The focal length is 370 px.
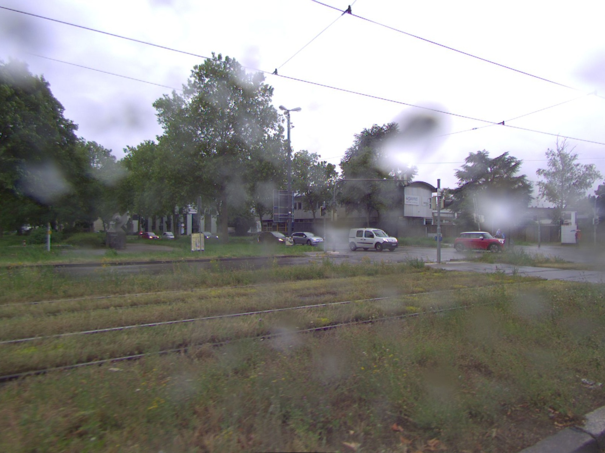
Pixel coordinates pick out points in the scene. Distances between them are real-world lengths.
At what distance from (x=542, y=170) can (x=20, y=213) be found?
67967 mm

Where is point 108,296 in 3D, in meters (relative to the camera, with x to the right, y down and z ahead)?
(-4.14, 1.43, 7.89)

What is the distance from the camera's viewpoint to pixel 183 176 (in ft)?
118

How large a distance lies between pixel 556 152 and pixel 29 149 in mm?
57605

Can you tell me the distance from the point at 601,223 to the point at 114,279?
56.0 meters

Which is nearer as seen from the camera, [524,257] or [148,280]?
[148,280]

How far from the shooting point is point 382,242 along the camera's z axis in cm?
2911

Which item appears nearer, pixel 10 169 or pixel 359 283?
pixel 359 283

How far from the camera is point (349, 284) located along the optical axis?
9.10 metres

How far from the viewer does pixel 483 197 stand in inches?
2095

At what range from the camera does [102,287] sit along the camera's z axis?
348 inches

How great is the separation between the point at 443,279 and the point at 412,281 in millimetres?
908

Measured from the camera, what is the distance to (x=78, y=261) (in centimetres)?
1472

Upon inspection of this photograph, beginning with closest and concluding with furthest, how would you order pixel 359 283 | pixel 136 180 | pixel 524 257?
1. pixel 359 283
2. pixel 524 257
3. pixel 136 180

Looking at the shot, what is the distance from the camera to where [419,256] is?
14278mm

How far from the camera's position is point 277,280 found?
33.0 feet

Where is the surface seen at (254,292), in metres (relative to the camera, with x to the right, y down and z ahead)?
(-1.06, 1.40, 8.15)

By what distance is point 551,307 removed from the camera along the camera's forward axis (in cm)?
570

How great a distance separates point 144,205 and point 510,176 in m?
68.9

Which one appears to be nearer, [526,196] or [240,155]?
[240,155]

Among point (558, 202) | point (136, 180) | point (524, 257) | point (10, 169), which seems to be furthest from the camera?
point (558, 202)

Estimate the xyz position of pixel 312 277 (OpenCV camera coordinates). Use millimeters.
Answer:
(273, 1415, 10705)

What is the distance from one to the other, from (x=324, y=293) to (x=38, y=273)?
21.5ft
